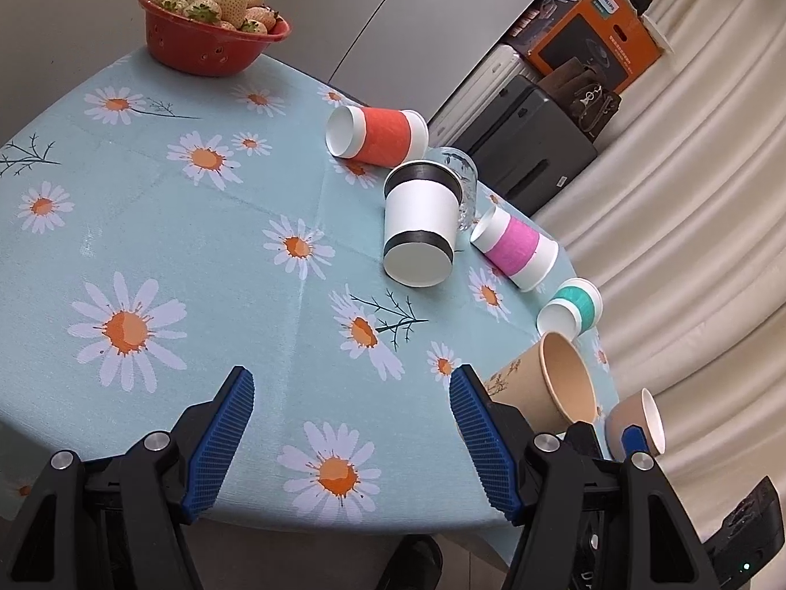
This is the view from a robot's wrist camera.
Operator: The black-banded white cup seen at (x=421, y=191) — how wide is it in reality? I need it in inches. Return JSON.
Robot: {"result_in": 2.4}
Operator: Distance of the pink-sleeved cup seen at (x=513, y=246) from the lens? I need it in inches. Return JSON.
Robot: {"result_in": 14.7}
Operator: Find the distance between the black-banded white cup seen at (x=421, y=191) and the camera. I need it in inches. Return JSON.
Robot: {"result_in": 11.1}
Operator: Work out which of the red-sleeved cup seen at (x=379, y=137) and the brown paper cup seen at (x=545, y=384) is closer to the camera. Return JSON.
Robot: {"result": "brown paper cup"}
